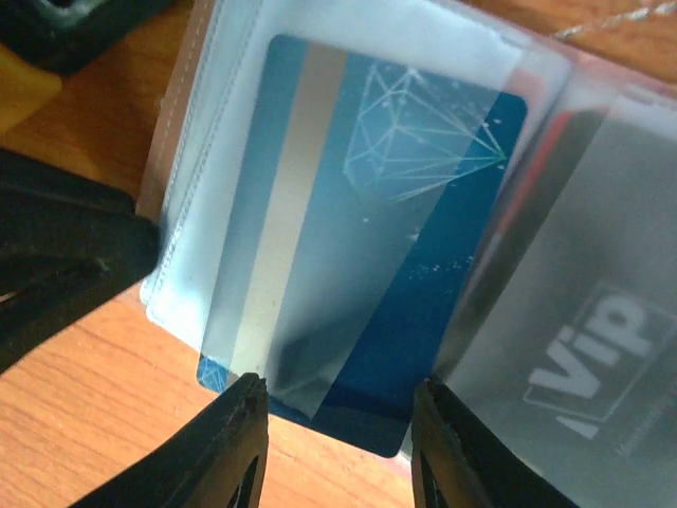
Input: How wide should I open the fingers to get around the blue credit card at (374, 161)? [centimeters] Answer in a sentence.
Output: To grasp the blue credit card at (374, 161), the gripper must open about 5.4 centimeters.
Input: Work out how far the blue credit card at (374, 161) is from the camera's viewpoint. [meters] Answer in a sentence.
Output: The blue credit card at (374, 161) is at a depth of 0.086 meters.
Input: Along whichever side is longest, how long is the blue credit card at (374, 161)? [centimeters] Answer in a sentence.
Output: The true length of the blue credit card at (374, 161), not its pixel size, is 8.3 centimeters.
